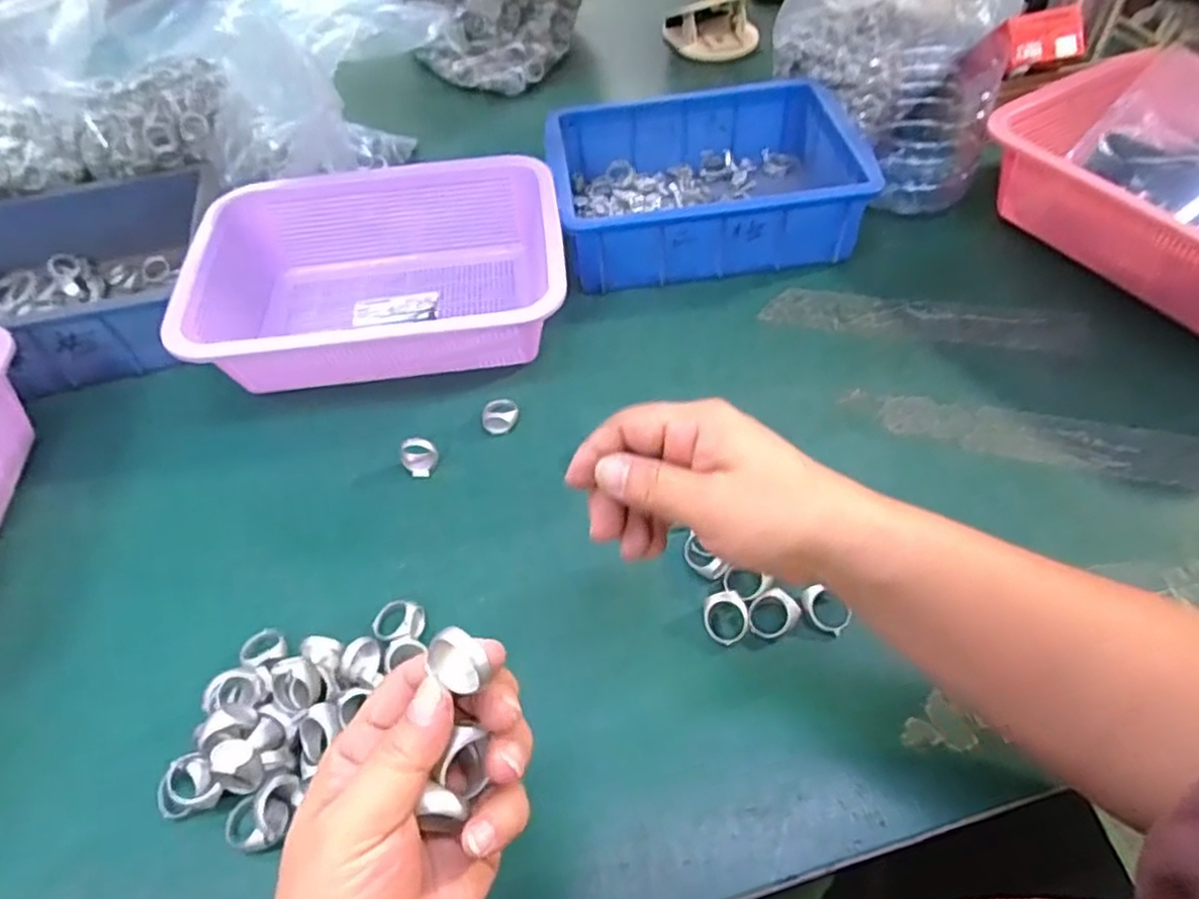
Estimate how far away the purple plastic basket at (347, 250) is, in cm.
54.2
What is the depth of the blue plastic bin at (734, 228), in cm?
59.8
